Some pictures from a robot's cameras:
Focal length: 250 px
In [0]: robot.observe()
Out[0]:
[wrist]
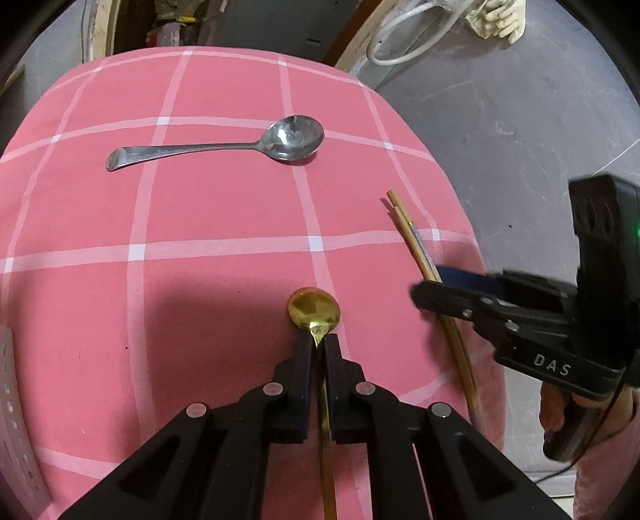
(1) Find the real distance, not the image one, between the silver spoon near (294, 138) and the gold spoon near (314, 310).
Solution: About 4.7 in apart.
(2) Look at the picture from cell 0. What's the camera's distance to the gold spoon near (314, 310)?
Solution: 4.9 in, roughly.
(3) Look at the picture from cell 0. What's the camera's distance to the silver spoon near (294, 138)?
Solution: 6.0 in from the camera.
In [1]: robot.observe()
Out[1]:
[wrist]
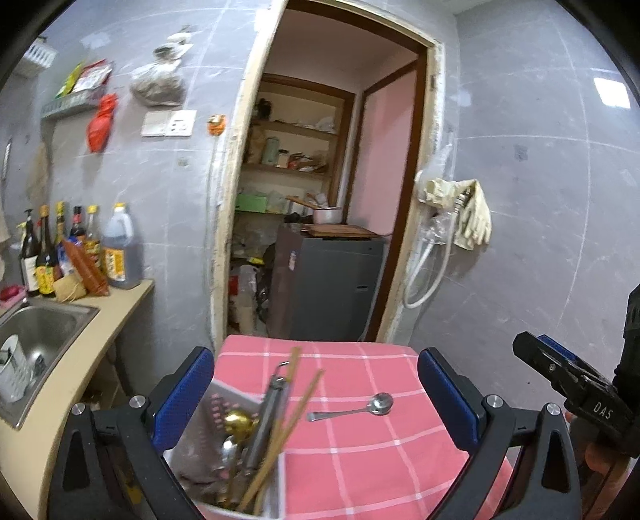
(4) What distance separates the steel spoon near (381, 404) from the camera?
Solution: Depth: 15.0 in.
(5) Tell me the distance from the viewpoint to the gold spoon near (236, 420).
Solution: The depth is 7.5 in.
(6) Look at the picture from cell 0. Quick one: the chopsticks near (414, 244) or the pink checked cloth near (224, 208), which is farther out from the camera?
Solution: The chopsticks, it's more distant.
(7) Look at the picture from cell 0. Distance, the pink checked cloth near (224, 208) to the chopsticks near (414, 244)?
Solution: 5.0 in
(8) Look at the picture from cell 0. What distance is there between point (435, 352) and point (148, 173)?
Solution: About 8.6 in.
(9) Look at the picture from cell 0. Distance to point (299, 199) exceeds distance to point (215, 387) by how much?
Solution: Something like 2.3 in.
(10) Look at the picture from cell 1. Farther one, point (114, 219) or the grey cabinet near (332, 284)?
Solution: The grey cabinet near (332, 284) is more distant.
